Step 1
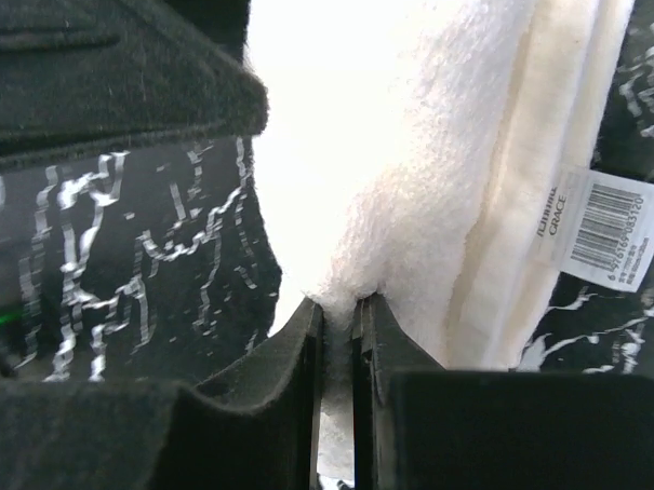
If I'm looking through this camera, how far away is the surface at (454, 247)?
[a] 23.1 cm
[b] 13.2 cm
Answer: [b]
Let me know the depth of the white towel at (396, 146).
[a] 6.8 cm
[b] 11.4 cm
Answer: [b]
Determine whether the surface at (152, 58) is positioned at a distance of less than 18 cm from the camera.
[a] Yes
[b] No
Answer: [a]
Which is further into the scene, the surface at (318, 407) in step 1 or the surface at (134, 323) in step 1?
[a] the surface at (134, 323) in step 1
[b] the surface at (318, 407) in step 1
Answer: [a]
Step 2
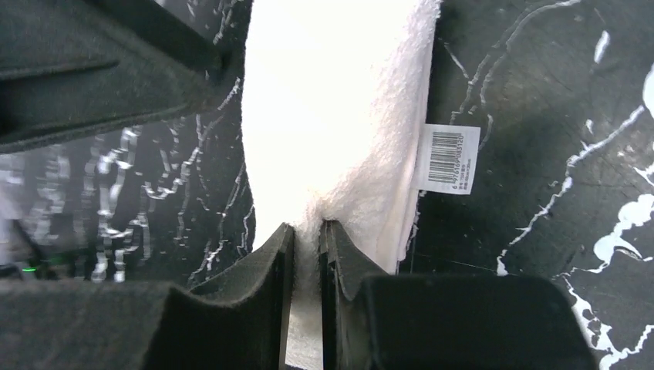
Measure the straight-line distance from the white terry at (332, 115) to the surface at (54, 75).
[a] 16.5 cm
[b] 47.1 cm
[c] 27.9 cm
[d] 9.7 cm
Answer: [d]
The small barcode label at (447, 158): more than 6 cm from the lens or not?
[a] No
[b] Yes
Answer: [b]
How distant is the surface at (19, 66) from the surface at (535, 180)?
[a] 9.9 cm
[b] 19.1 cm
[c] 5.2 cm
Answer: [b]
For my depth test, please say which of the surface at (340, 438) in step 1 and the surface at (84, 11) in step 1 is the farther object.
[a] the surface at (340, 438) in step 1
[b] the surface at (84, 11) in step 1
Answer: [a]
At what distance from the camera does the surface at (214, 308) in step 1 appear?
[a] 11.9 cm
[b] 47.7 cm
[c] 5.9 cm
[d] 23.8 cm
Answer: [d]
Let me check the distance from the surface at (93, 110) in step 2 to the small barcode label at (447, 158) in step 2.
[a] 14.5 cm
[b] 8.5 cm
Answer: [a]
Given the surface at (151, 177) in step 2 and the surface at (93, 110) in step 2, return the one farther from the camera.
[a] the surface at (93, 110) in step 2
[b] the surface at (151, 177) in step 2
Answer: [b]
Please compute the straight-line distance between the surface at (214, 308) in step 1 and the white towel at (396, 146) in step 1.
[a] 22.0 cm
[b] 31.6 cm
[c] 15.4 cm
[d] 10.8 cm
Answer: [c]
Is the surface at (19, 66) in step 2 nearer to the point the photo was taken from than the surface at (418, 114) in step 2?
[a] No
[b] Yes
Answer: [b]
